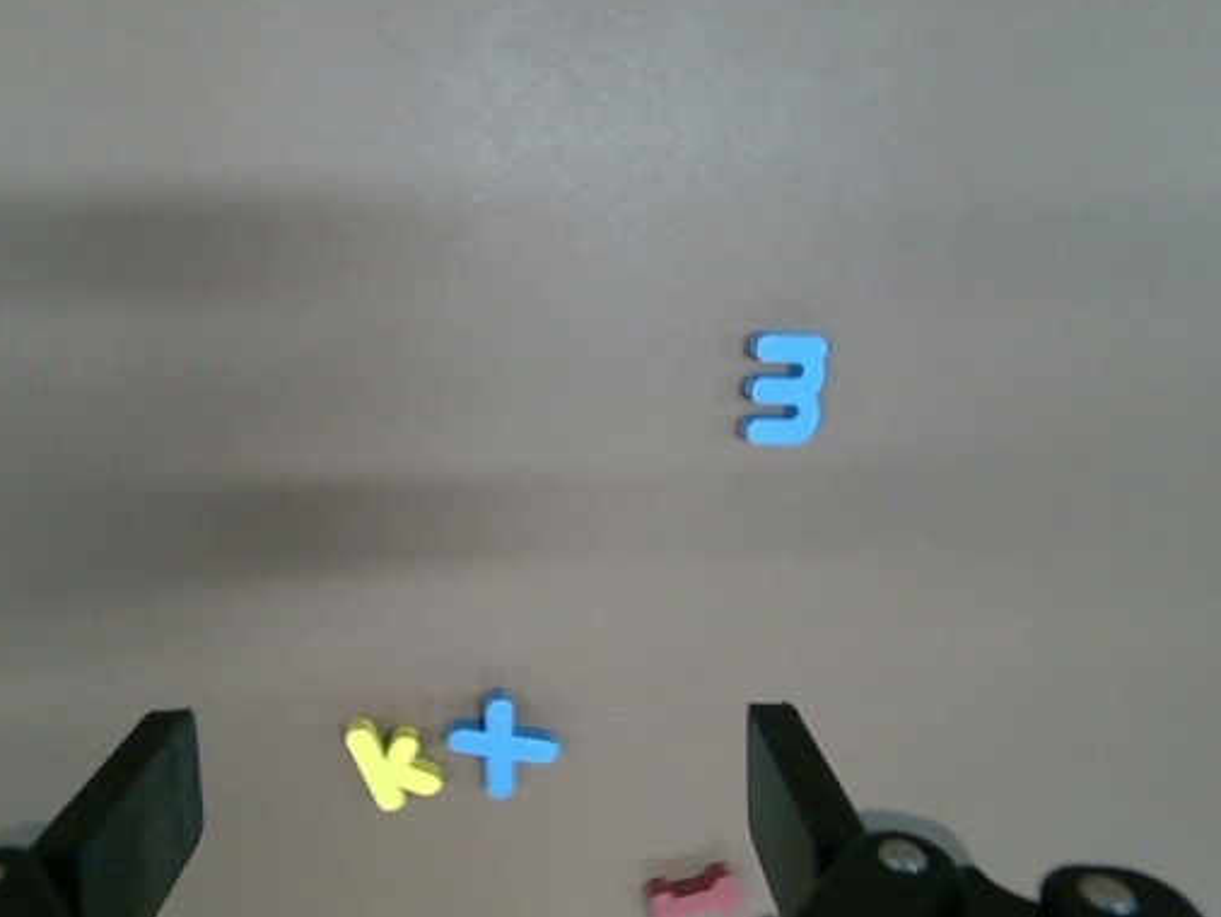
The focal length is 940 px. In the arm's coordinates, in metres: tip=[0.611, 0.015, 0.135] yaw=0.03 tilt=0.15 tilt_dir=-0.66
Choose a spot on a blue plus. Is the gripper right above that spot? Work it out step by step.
Blue plus: pixel (503, 746)
Spot straight below the gripper: (448, 478)
Error right in the picture ≈ 0.015 m
Error up in the picture ≈ -0.094 m
Picture right, in the arm's axes = (cos(yaw), sin(yaw)) = (cos(0.03), sin(0.03)) = (1.000, 0.030)
Picture up, in the arm's axes = (-sin(yaw), cos(yaw)) = (-0.030, 1.000)
Move = error right · picture right + error up · picture up = 0.015 · (1.000, 0.030) + (-0.094) · (-0.030, 1.000) = (0.018, -0.094) m
New position = tip + move = (0.611, 0.015) + (0.018, -0.094) = (0.629, -0.079) m
Distance to move = √(0.018² + (-0.094)²) = 0.096 m
Lined up (within 0.02 m)? 0.096 ≥ 0.02, so no
